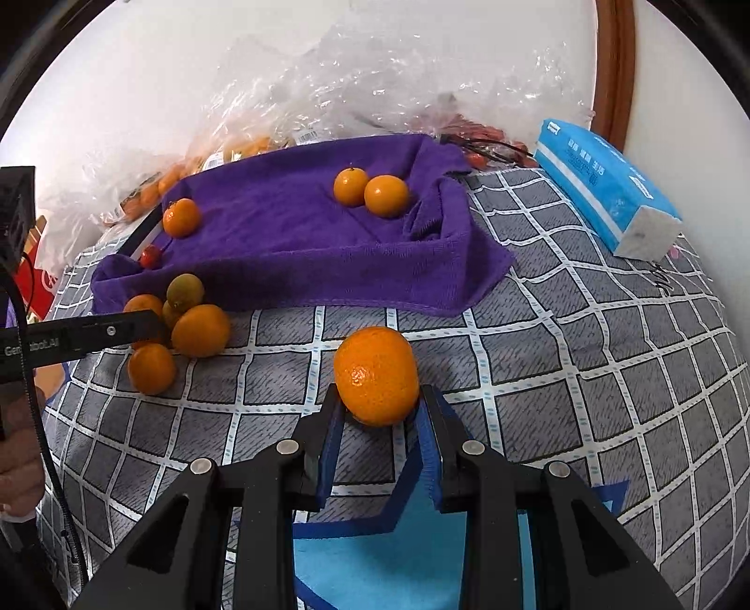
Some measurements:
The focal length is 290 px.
In the real world, how wide is the dimpled orange? [inches] I'd put it at 1.2 inches.
Please tell me the depth of the dimpled orange as seen from the camera. [inches] Around 3.8 inches.
